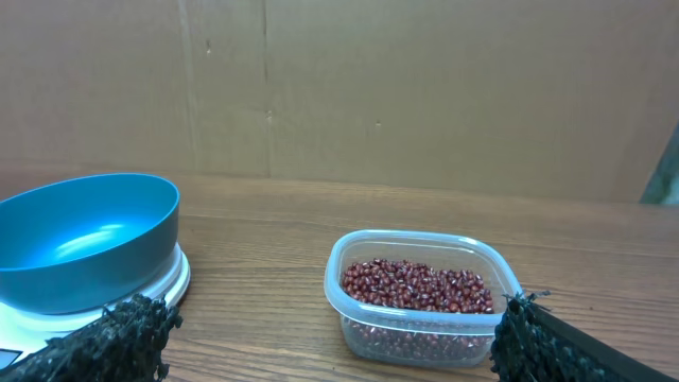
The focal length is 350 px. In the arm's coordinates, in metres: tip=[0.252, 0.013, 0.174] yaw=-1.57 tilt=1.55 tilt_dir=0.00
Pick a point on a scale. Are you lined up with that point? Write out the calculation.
Scale: pixel (29, 328)
Spot straight below the gripper: below the image
Error right in the image ~ -0.243 m
Error up in the image ~ 0.128 m
Image right, in the arm's axes = (cos(yaw), sin(yaw)) = (cos(-1.57), sin(-1.57)) = (0.001, -1.000)
Image up, in the arm's axes = (-sin(yaw), cos(yaw)) = (1.000, 0.001)
Move = error right * image right + error up * image up = -0.243 * (0.001, -1.000) + 0.128 * (1.000, 0.001) = (0.128, 0.243) m
Target = tip + move = (0.252, 0.013) + (0.128, 0.243) = (0.380, 0.256) m
Distance to move = sqrt(0.128**2 + 0.243**2) = 0.275 m
Lined up (within 0.02 m)? 0.275 >= 0.02, so no
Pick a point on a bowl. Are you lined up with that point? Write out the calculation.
Bowl: pixel (88, 227)
Spot straight below the gripper: below the image
Error right in the image ~ -0.269 m
Error up in the image ~ 0.247 m
Image right, in the arm's axes = (cos(yaw), sin(yaw)) = (cos(-1.57), sin(-1.57)) = (0.001, -1.000)
Image up, in the arm's axes = (-sin(yaw), cos(yaw)) = (1.000, 0.001)
Move = error right * image right + error up * image up = -0.269 * (0.001, -1.000) + 0.247 * (1.000, 0.001) = (0.247, 0.269) m
Target = tip + move = (0.252, 0.013) + (0.247, 0.269) = (0.499, 0.282) m
Distance to move = sqrt(0.247**2 + 0.269**2) = 0.365 m
Lined up (within 0.02 m)? 0.365 >= 0.02, so no
